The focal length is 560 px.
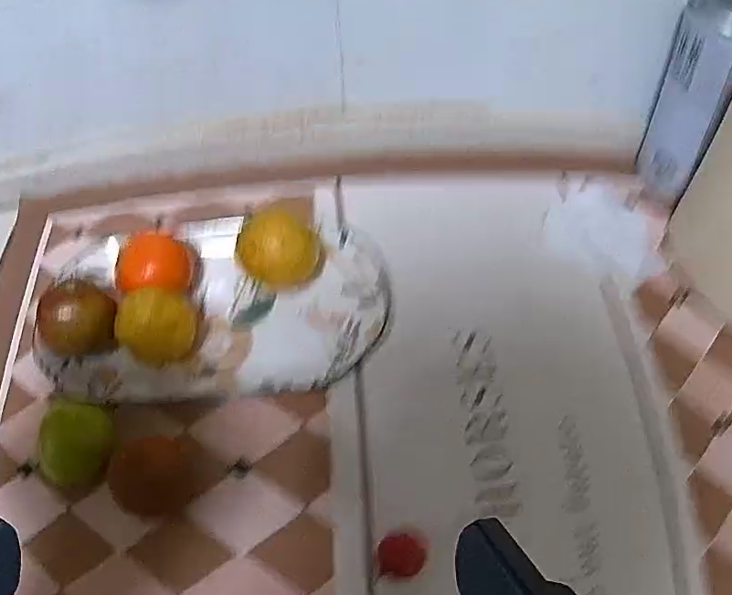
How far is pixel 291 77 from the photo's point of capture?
1.553 feet

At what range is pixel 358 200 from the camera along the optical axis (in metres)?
0.509

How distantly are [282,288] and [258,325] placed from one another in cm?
3.6

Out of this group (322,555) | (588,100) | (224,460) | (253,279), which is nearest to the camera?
(322,555)

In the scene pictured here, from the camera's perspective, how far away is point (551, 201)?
518mm

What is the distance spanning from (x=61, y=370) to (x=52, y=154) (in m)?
0.250

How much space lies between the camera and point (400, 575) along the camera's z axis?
30.4 centimetres

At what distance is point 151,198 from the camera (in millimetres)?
510

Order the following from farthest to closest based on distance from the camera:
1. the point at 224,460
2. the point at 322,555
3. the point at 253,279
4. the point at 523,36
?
the point at 523,36, the point at 253,279, the point at 224,460, the point at 322,555

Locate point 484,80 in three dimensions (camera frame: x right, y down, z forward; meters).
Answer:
(0.119, -0.202, 0.498)

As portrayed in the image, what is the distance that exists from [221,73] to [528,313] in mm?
326

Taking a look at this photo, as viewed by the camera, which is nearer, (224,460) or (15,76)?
(224,460)

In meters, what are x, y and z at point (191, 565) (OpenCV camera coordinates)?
(-0.106, 0.170, 0.316)

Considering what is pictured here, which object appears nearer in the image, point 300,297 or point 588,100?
point 300,297

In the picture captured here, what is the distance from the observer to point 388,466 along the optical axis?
1.194 ft

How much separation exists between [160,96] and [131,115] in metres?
0.037

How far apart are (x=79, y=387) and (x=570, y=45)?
0.513m

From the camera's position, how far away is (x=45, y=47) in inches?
15.59

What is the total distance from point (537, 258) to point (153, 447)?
0.345 meters

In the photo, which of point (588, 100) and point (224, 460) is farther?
point (588, 100)

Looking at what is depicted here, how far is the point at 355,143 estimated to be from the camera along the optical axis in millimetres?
530

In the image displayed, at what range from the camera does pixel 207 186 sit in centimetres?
51.8

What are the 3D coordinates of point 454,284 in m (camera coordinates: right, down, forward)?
(0.072, -0.011, 0.455)
